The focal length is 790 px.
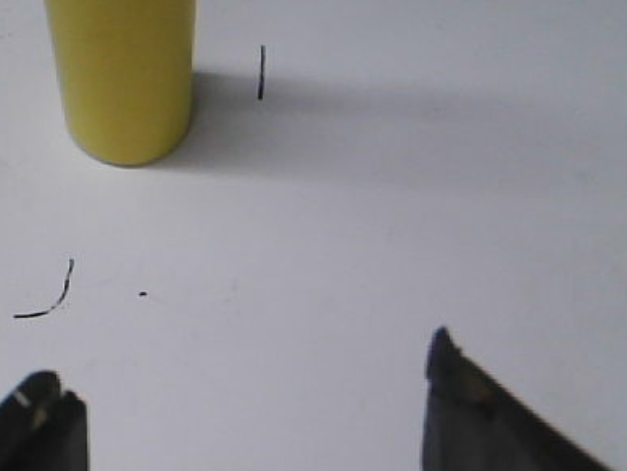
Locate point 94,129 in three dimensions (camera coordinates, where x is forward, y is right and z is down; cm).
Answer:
(36.3, -10.2, -4.9)

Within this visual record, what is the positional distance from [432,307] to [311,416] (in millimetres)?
80

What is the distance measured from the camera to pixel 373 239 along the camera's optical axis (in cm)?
39.2

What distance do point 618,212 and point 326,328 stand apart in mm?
168

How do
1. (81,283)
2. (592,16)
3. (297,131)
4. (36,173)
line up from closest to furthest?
(81,283), (36,173), (297,131), (592,16)

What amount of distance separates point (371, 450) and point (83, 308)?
0.139m

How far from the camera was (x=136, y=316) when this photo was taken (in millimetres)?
352

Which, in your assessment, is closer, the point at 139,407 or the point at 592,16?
the point at 139,407

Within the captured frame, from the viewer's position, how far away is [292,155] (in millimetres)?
409

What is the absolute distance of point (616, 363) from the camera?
15.01 inches

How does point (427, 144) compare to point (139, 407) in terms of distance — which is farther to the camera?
point (427, 144)

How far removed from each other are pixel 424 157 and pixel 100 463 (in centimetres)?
22.1

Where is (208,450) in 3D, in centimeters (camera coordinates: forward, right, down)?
(33.0, -4.4, 8.9)

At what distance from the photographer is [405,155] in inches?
16.56

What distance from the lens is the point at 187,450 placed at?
329mm

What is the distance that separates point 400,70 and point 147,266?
0.607 ft

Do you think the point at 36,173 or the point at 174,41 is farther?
the point at 36,173

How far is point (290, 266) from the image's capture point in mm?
378

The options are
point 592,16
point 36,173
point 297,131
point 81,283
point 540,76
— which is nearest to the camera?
point 81,283

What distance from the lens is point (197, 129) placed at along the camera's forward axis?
0.406 metres

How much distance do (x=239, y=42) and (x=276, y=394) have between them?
0.201m

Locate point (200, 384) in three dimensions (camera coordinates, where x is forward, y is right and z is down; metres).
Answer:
(0.343, -0.049, 0.064)

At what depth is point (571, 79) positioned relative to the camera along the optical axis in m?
0.464
